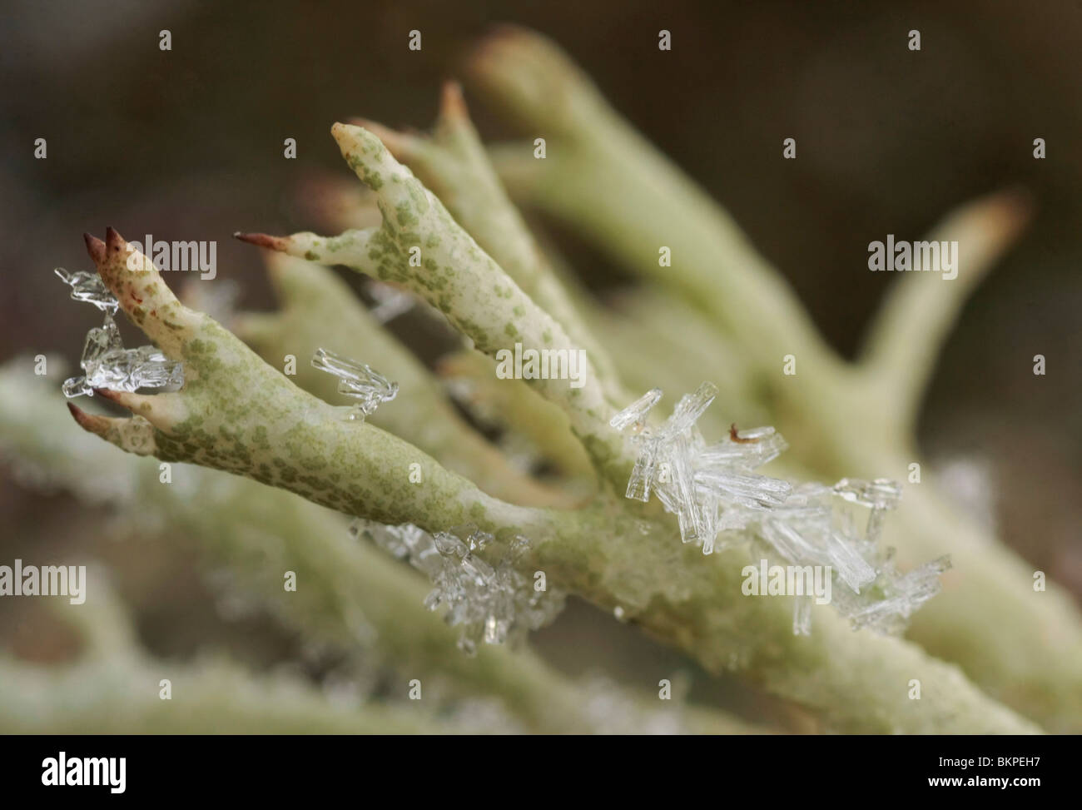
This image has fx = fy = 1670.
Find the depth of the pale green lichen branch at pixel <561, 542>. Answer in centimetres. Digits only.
2.2

